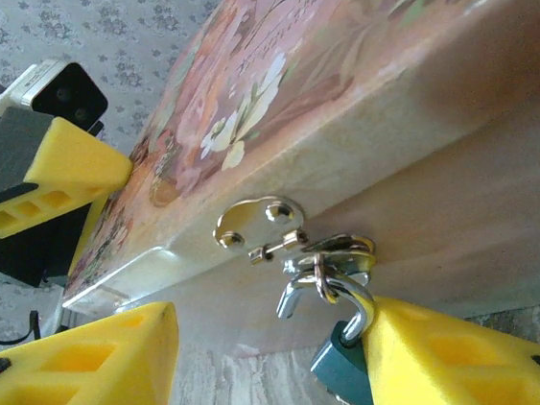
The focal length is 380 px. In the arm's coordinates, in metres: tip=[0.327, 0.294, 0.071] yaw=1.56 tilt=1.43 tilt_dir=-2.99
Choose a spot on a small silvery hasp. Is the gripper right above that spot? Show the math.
Small silvery hasp: at (259, 219)
Going straight down, the gripper lands at: (276, 321)
Error right in the image ≈ 0.023 m (measured parallel to the ground, though from here the point appears left of the landing spot)
Error up in the image ≈ 0.001 m
Image right, in the arm's axes = (cos(yaw), sin(yaw)) = (cos(1.56), sin(1.56)) = (0.011, 1.000)
Image up, in the arm's axes = (-sin(yaw), cos(yaw)) = (-1.000, 0.011)
Move = error right · image right + error up · image up = 0.023 · (0.011, 1.000) + 0.001 · (-1.000, 0.011) = (-0.001, 0.023) m
New position = tip + move = (0.327, 0.294) + (-0.001, 0.023) = (0.326, 0.317) m
Length of the move = √((-0.001)² + 0.023²) = 0.023 m
Lined up (within 0.02 m)? 0.023 ≥ 0.02, so no
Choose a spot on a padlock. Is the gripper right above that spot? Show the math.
Padlock: at (340, 367)
Going straight down, the gripper lands at: (276, 321)
Error right in the image ≈ 0.007 m
Error up in the image ≈ -0.010 m
Image right, in the arm's axes = (cos(yaw), sin(yaw)) = (cos(1.56), sin(1.56)) = (0.011, 1.000)
Image up, in the arm's axes = (-sin(yaw), cos(yaw)) = (-1.000, 0.011)
Move = error right · image right + error up · image up = 0.007 · (0.011, 1.000) + (-0.010) · (-1.000, 0.011) = (0.010, 0.007) m
New position = tip + move = (0.327, 0.294) + (0.010, 0.007) = (0.337, 0.301) m
Length of the move = √(0.010² + 0.007²) = 0.012 m
Lined up (within 0.02 m)? 0.012 < 0.02, so yes
